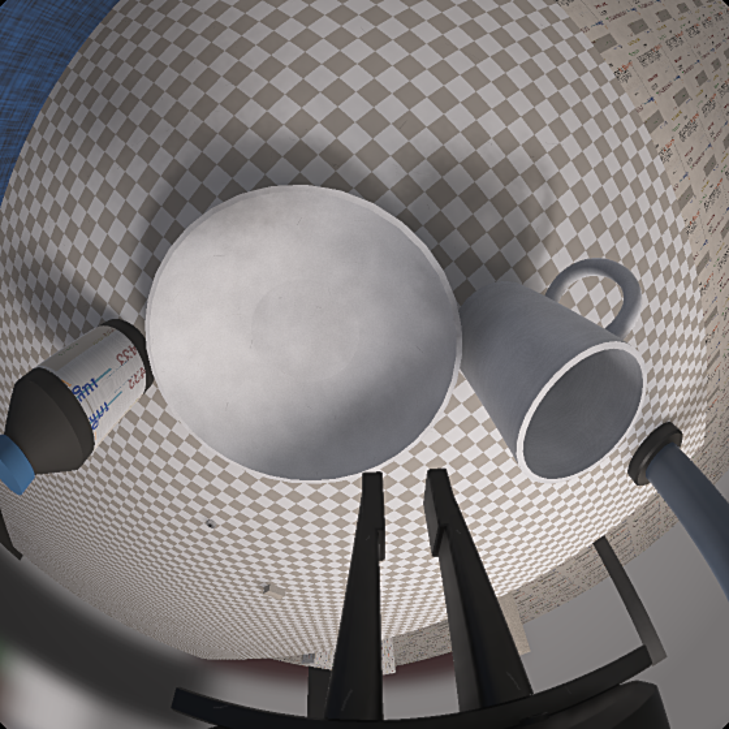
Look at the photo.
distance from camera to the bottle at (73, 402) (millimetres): 116
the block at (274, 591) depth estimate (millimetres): 341
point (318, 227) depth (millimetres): 150
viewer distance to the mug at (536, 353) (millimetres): 113
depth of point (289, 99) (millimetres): 131
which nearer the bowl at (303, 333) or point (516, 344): point (516, 344)
